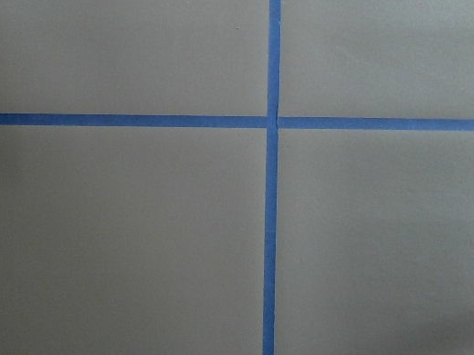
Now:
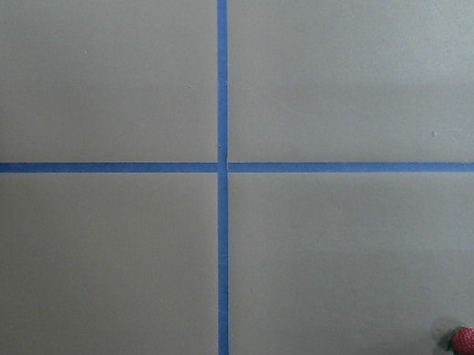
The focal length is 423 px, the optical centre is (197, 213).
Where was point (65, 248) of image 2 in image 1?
[93, 212]
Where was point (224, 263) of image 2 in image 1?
[271, 231]
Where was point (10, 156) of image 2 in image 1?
[29, 106]
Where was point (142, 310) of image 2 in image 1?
[179, 282]
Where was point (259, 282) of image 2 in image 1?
[310, 252]
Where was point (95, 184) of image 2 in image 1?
[127, 140]
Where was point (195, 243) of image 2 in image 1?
[239, 208]
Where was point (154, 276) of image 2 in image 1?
[193, 244]
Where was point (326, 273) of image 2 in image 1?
[384, 243]
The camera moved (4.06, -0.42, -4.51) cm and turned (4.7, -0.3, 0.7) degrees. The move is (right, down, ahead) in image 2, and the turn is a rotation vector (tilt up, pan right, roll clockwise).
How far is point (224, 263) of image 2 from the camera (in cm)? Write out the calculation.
Match in image 1: (271, 231)
Lens distortion: small
Corrected for the turn = (271, 231) rotated by (-4.7, 0.3, -0.7) degrees = (274, 265)
Parallax in x = 274 − 224 = 50 px
Pixels from centre = 274 − 197 = 77 px
Depth = (focal length × move right − pixels from centre × move ahead) / parallax = (423 × 4.06 − 77 × (-4.51)) / 50 = (1717.38 − (-347.27)) / 50 = 2064.65 / 50 = 41.3 cm
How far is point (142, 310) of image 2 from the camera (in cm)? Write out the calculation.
Match in image 1: (179, 282)
Lens distortion: small
Corrected for the turn = (179, 282) rotated by (-4.7, 0.3, -0.7) degrees = (182, 318)
Parallax in x = 182 − 142 = 40 px
Pixels from centre = 182 − 197 = -15 px
Depth = (focal length × move right − pixels from centre × move ahead) / parallax = (423 × 4.06 − (-15) × (-4.51)) / 40 = (1717.38 − 67.65) / 40 = 1649.73 / 40 = 41.2 cm
